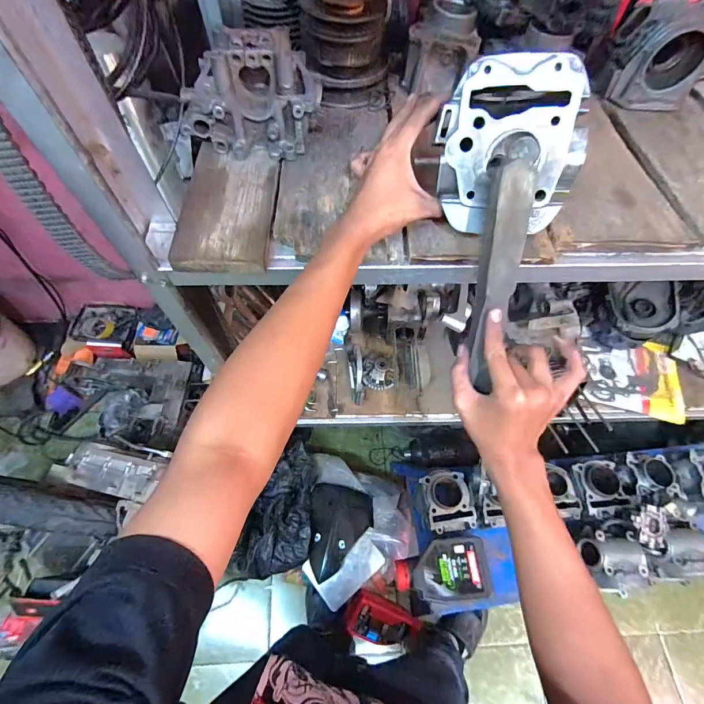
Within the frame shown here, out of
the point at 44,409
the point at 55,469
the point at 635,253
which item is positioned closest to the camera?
the point at 635,253

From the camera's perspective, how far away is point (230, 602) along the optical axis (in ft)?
4.036

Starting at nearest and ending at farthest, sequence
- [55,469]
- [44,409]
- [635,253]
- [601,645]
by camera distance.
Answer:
1. [601,645]
2. [635,253]
3. [55,469]
4. [44,409]

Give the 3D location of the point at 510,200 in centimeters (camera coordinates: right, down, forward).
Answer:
(13.9, -13.3, 32.9)

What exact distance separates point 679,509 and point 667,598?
2.242 ft

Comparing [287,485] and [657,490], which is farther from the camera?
[287,485]

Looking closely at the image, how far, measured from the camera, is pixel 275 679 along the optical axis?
0.895ft

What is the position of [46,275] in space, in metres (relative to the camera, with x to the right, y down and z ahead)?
(-1.058, -0.267, 1.301)

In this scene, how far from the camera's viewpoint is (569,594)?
32.8cm

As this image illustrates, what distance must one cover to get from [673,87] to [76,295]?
174.3 cm

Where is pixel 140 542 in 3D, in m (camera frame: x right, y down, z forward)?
(-0.128, 0.116, 0.227)

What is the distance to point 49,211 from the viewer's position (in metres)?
0.312

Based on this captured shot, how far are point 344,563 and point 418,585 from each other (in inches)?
15.27

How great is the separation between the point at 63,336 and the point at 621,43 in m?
1.813

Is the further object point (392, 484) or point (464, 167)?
point (392, 484)

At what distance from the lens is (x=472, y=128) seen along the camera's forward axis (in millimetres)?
354

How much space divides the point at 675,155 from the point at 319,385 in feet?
2.556

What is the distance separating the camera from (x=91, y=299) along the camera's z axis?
1.414m

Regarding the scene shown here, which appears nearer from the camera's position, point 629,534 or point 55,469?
point 629,534

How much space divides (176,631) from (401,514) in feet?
3.298

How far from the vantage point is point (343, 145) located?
519mm

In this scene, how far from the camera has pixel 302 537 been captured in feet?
3.441

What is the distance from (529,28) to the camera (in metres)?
0.530
